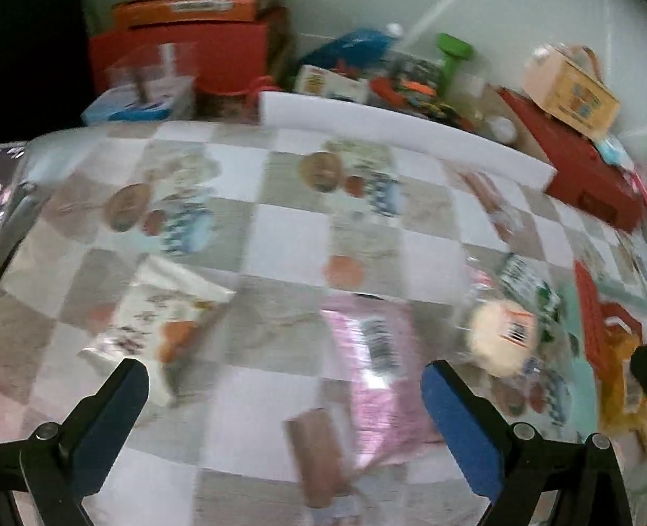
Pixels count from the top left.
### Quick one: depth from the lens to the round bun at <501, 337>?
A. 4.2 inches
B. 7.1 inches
B

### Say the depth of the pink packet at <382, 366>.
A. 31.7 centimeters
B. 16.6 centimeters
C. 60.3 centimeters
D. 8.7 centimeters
B

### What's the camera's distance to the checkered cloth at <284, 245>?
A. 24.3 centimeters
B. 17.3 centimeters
A

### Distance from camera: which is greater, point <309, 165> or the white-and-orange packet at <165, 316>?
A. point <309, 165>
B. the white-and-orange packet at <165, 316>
A

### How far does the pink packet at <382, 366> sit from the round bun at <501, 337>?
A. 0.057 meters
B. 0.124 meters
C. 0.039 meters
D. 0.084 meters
D

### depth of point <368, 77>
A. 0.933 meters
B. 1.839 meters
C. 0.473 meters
C

